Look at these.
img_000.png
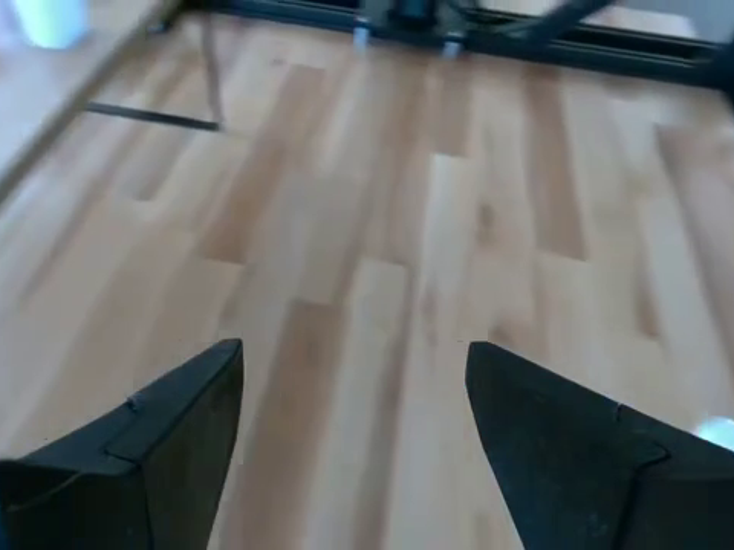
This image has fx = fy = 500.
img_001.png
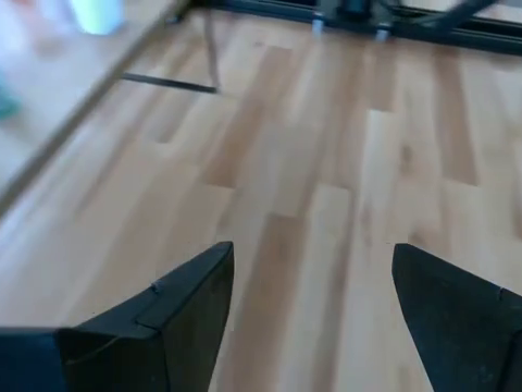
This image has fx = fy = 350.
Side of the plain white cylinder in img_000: left.
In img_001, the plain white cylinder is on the left.
